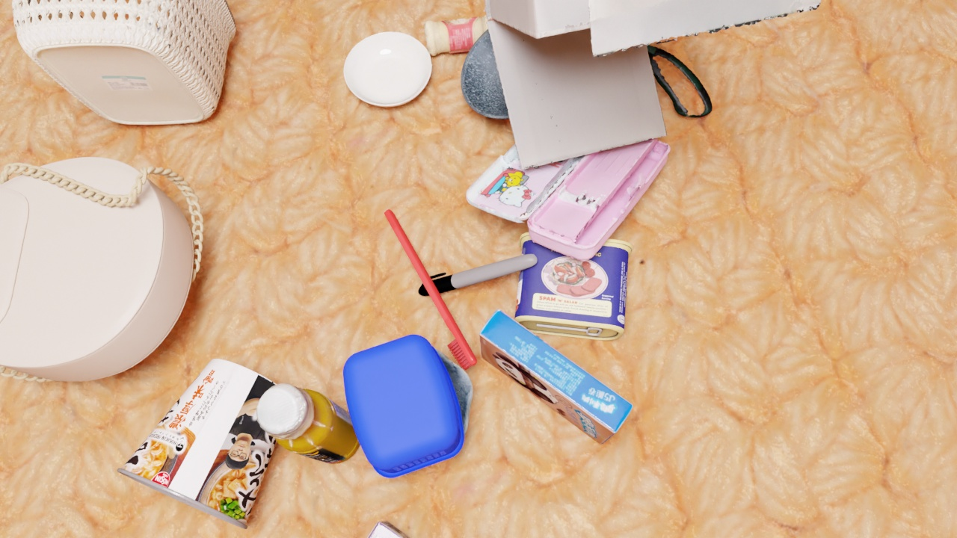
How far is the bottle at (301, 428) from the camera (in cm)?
59.9
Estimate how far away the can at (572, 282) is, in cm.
70.3
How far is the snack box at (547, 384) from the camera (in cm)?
65.5
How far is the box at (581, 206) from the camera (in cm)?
72.6
